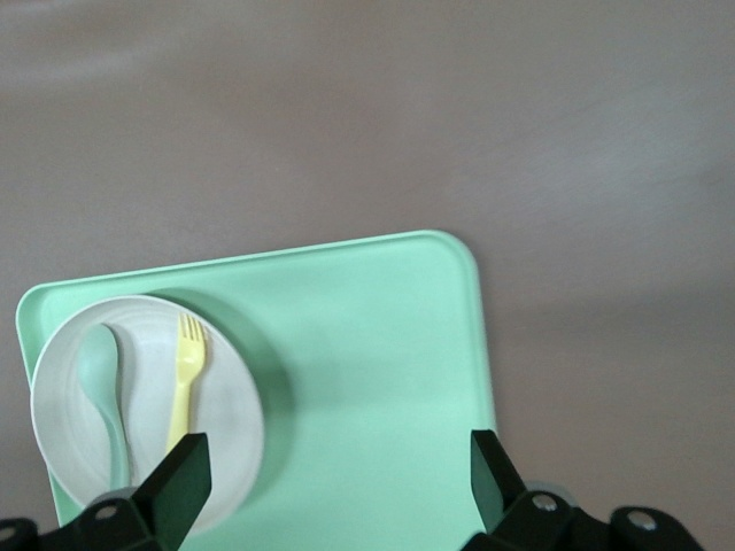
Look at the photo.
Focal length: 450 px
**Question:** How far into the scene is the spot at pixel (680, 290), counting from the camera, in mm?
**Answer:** 300 millimetres.

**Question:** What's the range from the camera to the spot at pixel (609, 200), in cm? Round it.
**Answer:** 30 centimetres.

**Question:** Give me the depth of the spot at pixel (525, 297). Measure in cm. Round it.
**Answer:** 32 centimetres.

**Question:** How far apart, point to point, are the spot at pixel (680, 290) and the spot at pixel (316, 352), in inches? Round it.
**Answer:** 10 inches.

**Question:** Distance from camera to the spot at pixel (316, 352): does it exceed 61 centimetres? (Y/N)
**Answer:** N.

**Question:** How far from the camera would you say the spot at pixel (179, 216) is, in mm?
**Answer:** 351 millimetres.

